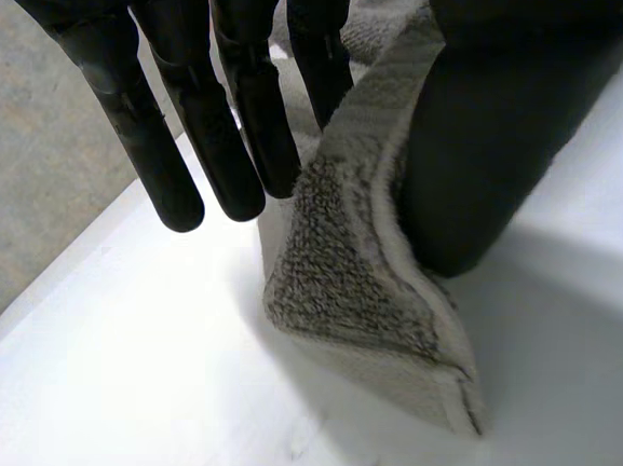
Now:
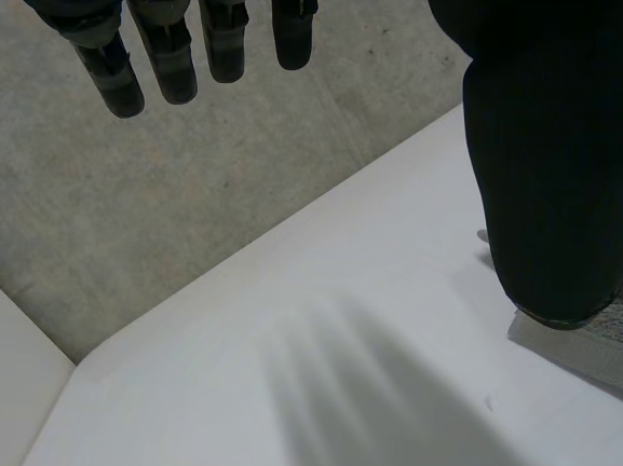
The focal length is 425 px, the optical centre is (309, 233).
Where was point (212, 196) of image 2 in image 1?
[97, 113]
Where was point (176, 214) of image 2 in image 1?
[59, 140]
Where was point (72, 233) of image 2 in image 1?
out of view
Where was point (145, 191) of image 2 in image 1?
[12, 118]
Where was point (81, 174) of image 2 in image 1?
out of view
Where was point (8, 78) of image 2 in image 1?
out of view
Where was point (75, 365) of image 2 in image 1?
out of view
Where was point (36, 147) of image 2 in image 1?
out of view
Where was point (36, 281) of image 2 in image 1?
out of view
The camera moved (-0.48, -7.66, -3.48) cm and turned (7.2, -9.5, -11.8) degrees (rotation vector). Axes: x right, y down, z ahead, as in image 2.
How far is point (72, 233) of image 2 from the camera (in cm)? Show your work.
In image 1: out of view, so can't triangulate
Depth by eye ≈ 62.8 cm
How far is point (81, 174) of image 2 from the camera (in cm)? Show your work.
In image 1: out of view, so can't triangulate
Depth by eye ≈ 61.2 cm
